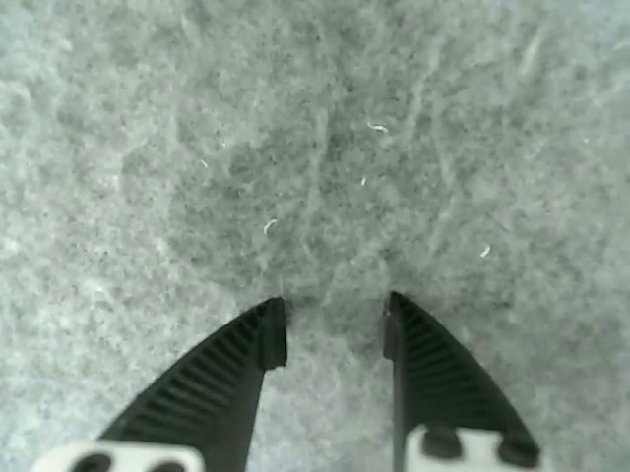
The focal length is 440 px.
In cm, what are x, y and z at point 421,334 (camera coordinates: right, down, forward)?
(2.5, 2.2, 10.1)

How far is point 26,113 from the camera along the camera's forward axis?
106mm

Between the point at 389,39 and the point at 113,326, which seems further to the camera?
the point at 113,326

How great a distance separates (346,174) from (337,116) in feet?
0.046

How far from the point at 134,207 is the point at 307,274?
4.7cm

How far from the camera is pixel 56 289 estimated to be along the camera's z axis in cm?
11.9

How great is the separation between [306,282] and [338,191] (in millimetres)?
26

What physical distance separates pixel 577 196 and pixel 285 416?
0.097m

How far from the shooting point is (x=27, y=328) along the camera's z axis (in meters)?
0.122

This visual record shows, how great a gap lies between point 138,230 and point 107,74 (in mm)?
38

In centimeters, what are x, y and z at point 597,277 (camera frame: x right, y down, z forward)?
(7.3, 1.0, 11.5)

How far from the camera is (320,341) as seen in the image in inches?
4.79

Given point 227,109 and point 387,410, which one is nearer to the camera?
point 227,109

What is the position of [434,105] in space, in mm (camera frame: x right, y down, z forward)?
(28, -31, 104)

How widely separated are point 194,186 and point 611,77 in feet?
0.331

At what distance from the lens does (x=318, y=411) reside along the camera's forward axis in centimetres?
12.8

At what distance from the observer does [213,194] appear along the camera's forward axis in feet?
0.364

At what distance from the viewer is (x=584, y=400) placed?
12.5 centimetres

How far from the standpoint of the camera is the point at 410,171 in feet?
0.355

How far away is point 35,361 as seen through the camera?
12.5 centimetres

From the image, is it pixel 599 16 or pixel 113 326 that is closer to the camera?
pixel 599 16
